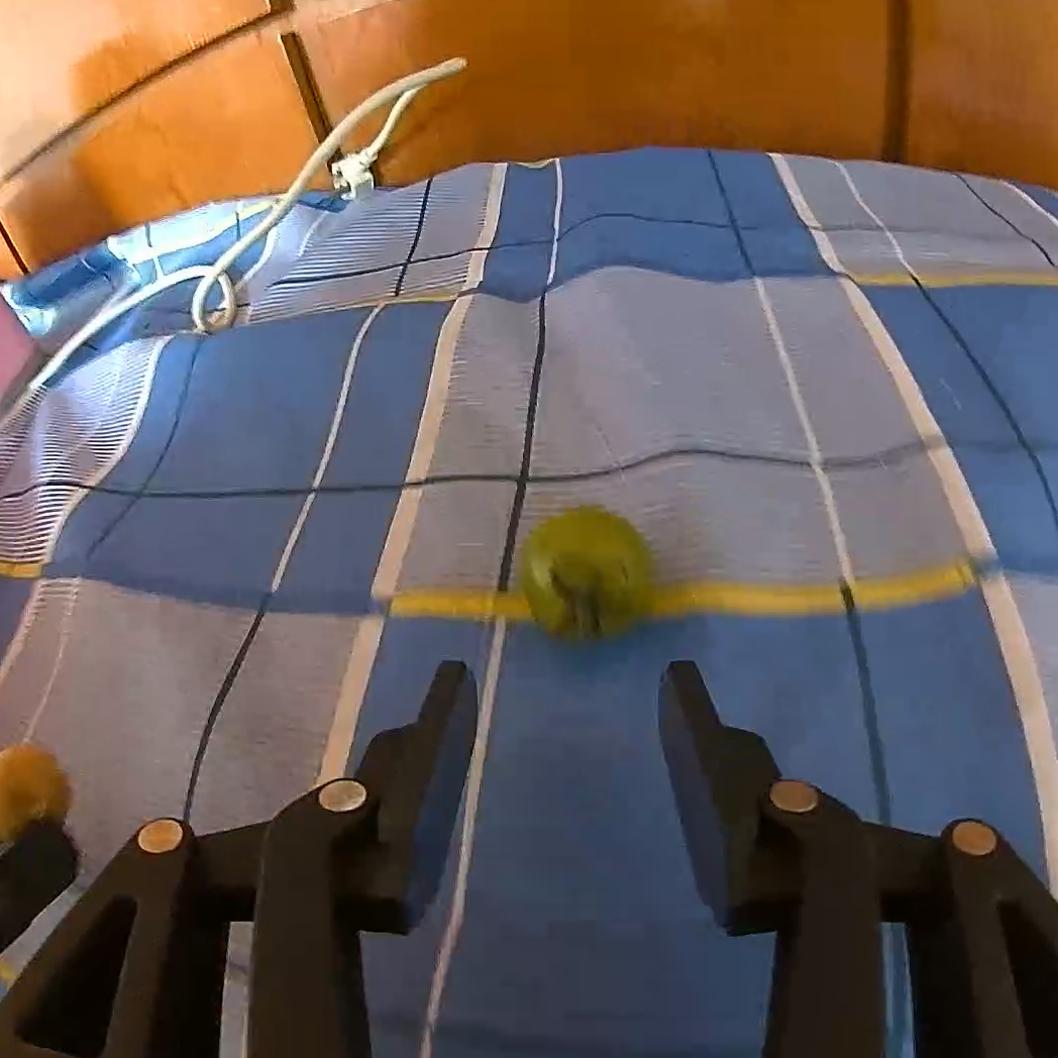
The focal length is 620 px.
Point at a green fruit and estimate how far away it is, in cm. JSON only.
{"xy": [588, 565], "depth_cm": 14.3}
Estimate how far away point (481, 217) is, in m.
0.316
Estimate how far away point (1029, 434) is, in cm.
16.9
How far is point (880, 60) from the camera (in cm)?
28.2
